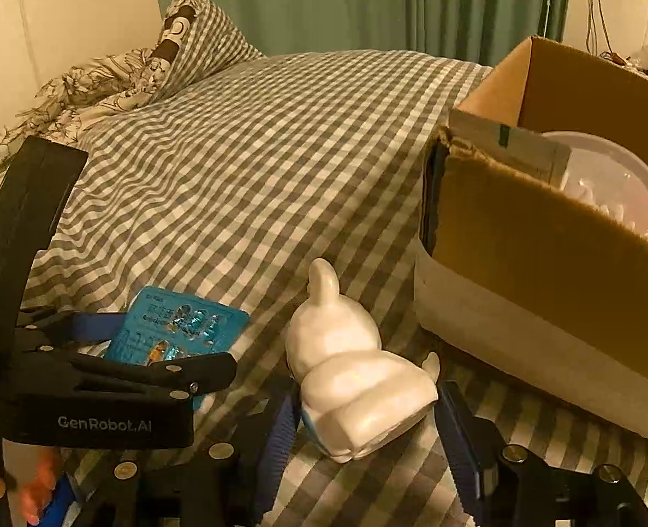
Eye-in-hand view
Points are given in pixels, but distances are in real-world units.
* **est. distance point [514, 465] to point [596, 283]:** 5.0 centimeters
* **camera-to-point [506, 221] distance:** 7.5 centimeters
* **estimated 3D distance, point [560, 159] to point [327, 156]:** 22.9 centimeters
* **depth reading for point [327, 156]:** 27.3 centimeters
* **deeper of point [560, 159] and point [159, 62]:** point [159, 62]
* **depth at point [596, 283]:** 6.5 centimeters
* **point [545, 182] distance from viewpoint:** 6.3 centimeters
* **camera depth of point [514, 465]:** 5.8 centimeters
